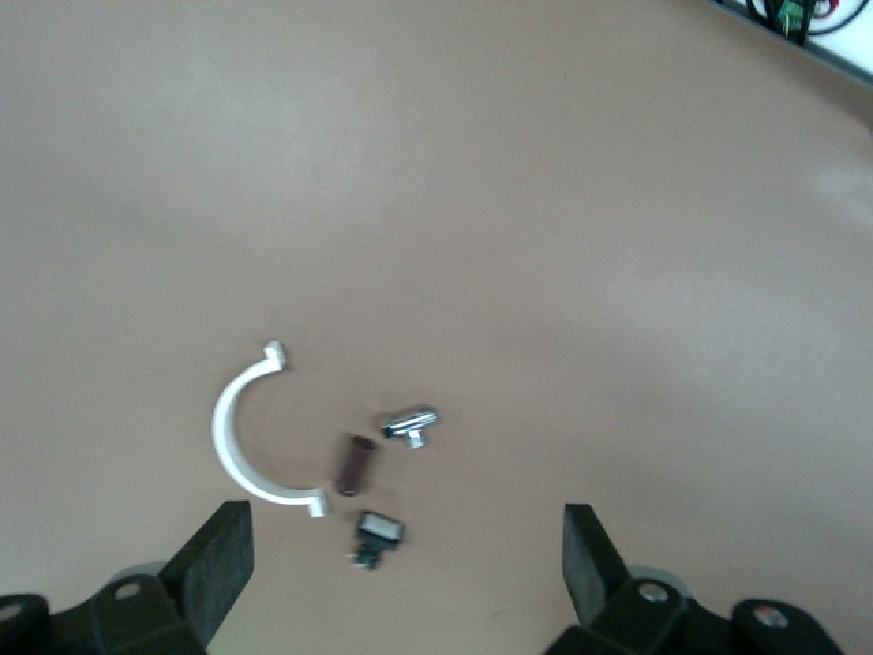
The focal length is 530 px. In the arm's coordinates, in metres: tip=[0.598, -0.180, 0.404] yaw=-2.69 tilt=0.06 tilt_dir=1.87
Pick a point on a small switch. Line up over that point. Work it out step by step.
Small switch: at (375, 534)
Going straight down, the gripper lands at: (434, 336)
Gap right in the picture ≈ -0.069 m
Gap up in the picture ≈ -0.215 m
Picture right, in the arm's axes = (cos(yaw), sin(yaw)) = (cos(-2.69), sin(-2.69)) = (-0.900, -0.436)
Picture up, in the arm's axes = (-sin(yaw), cos(yaw)) = (0.436, -0.900)
Move = gap right × picture right + gap up × picture up = -0.069 × (-0.900, -0.436) + (-0.215) × (0.436, -0.900) = (-0.032, 0.224) m
Target = tip + move = (0.598, -0.180) + (-0.032, 0.224) = (0.566, 0.044) m
Distance to move = √((-0.032)² + 0.224²) = 0.226 m
Lined up already (within 0.02 m)? 0.226 ≥ 0.02, so no
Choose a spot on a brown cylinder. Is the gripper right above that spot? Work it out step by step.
Brown cylinder: at (356, 466)
Going straight down, the gripper lands at: (434, 336)
Gap right in the picture ≈ -0.086 m
Gap up in the picture ≈ -0.137 m
Picture right, in the arm's axes = (cos(yaw), sin(yaw)) = (cos(-2.69), sin(-2.69)) = (-0.900, -0.436)
Picture up, in the arm's axes = (-sin(yaw), cos(yaw)) = (0.436, -0.900)
Move = gap right × picture right + gap up × picture up = -0.086 × (-0.900, -0.436) + (-0.137) × (0.436, -0.900) = (0.018, 0.161) m
Target = tip + move = (0.598, -0.180) + (0.018, 0.161) = (0.616, -0.019) m
Distance to move = √(0.018² + 0.161²) = 0.162 m
Lined up (within 0.02 m)? 0.162 ≥ 0.02, so no
